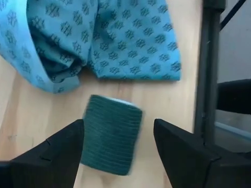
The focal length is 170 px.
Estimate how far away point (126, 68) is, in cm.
16.6
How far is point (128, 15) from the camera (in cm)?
17.8
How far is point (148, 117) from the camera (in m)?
0.16
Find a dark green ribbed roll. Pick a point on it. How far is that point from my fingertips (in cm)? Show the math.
Where the fingertips would meet: at (120, 125), depth ≈ 11.0 cm
Dark green ribbed roll: at (111, 132), depth ≈ 14.9 cm
Ahead = object depth - fingertip depth = 14.9 - 11.0 = 3.9 cm
Right of the fingertips ≈ -0.4 cm
Down from the fingertips ≈ 1.4 cm
Straight-line distance = √(ahead² + right² + down²) = √(3.9² + (-0.4)² + 1.4²) = 4.2 cm
